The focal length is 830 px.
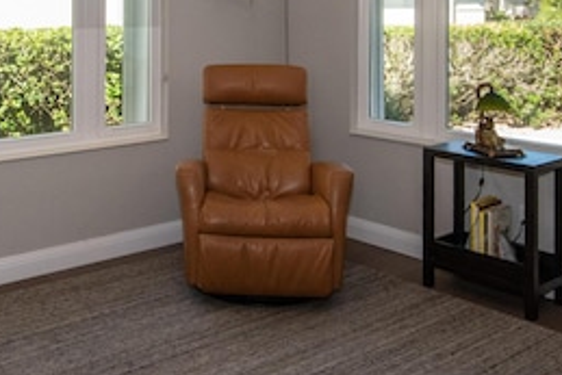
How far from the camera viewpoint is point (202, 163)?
4223 mm

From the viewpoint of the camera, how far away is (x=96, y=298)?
4.06m

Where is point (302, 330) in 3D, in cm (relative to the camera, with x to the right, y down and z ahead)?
(9, 63, 377)

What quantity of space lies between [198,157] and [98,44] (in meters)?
0.96

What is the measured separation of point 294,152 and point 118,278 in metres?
1.15

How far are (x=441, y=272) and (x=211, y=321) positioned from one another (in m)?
1.50

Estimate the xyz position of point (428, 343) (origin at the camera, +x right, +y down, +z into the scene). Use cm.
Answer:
(61, 66, 369)

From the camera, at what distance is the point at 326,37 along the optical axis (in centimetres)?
527

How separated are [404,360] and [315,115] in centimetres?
230

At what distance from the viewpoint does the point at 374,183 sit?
5.17 meters

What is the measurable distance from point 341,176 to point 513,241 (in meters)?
1.01

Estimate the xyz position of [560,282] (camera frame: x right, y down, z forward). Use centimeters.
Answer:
(130, 45, 419)

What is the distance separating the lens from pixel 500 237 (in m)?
4.30

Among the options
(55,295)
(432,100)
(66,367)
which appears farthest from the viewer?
(432,100)

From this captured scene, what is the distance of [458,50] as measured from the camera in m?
4.72

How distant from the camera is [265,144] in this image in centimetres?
451

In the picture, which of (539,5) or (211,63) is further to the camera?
(211,63)

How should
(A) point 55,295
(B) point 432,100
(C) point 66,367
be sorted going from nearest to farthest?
(C) point 66,367 < (A) point 55,295 < (B) point 432,100

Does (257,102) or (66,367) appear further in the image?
(257,102)

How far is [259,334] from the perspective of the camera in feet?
12.1

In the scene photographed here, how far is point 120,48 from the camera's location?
4744 millimetres

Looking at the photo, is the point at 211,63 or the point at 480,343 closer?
the point at 480,343

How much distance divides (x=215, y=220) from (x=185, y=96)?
1.35 metres
